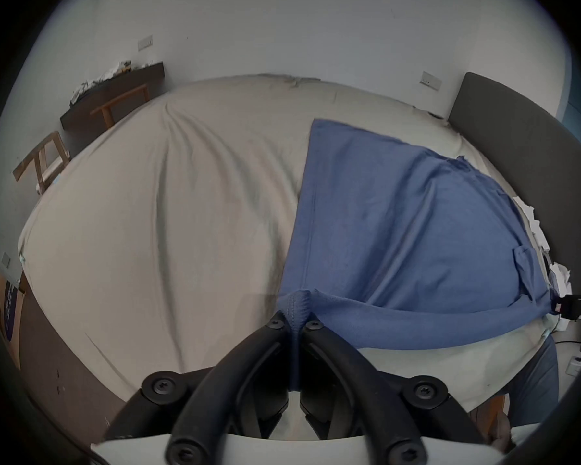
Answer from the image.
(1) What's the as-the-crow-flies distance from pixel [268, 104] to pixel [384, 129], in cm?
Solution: approximately 35.9 centimeters
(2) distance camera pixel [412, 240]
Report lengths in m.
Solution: approximately 0.196 meters
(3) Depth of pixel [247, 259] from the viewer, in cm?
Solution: approximately 17.5 centimeters
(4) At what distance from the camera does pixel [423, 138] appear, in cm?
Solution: approximately 46.7 centimeters
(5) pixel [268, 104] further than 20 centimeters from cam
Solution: yep
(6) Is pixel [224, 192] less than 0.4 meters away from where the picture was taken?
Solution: yep
